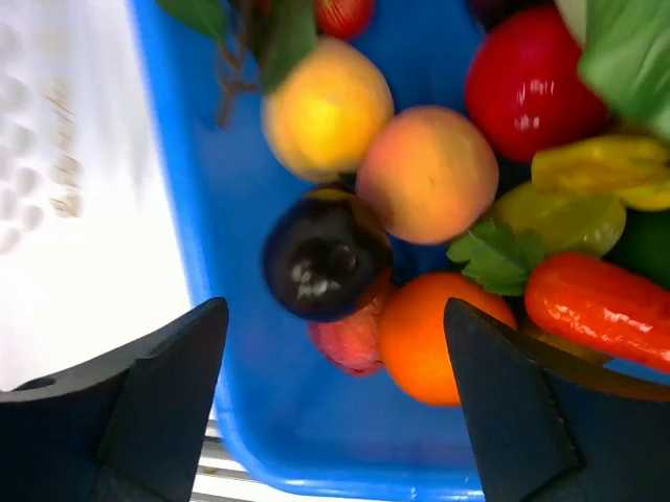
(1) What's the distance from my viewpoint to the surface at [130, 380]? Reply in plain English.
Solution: I'd say 8.1cm.
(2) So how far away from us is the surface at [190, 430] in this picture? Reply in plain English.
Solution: Close to 11.3cm.
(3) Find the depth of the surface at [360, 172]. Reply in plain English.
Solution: The depth is 23.3cm.
